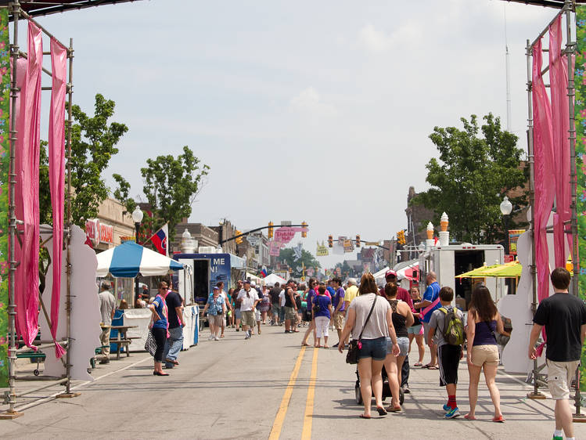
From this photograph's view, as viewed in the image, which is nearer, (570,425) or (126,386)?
(570,425)

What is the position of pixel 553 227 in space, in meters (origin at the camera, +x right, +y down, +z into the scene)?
(3.84, 0.11, 10.82)

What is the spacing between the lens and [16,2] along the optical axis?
414 inches

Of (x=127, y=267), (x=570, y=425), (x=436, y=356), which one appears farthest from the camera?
(x=127, y=267)

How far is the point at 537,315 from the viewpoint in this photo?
8.18m

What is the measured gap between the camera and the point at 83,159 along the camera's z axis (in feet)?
84.6

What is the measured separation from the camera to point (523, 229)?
4354cm

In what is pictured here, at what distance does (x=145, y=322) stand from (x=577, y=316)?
582 inches

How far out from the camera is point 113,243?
130 feet

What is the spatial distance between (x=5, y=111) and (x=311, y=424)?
6010mm

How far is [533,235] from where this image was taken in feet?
38.6

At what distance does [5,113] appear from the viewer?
10.3 m

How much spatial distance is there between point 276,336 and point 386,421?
17.3 meters

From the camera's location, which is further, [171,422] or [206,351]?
[206,351]

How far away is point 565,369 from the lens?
7.90 metres

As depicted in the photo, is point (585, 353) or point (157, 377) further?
point (157, 377)

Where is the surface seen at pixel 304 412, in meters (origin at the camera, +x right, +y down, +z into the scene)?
(0.16, 2.62, 9.97)

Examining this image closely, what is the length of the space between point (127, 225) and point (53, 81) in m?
32.1

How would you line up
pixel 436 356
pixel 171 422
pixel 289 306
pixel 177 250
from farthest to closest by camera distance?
pixel 177 250, pixel 289 306, pixel 436 356, pixel 171 422

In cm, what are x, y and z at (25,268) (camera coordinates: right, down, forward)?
(-391, 72, 1072)

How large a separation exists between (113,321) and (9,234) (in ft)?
33.2

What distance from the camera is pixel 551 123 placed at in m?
11.1

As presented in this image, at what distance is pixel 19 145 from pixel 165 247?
16.8 metres
